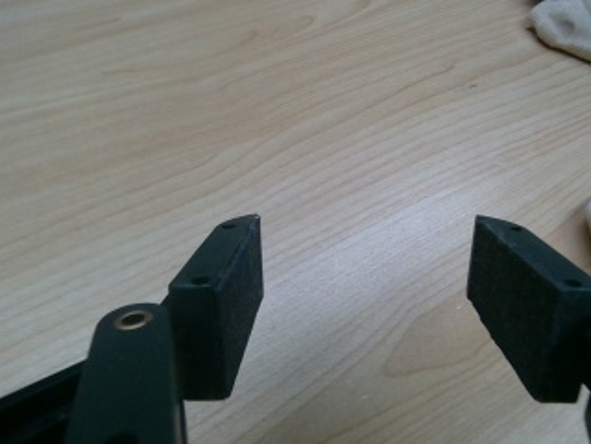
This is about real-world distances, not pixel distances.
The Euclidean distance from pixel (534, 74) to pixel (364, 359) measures 21.0 centimeters.
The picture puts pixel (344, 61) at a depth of 24.9 centimeters.
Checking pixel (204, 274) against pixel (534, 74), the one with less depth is pixel (204, 274).
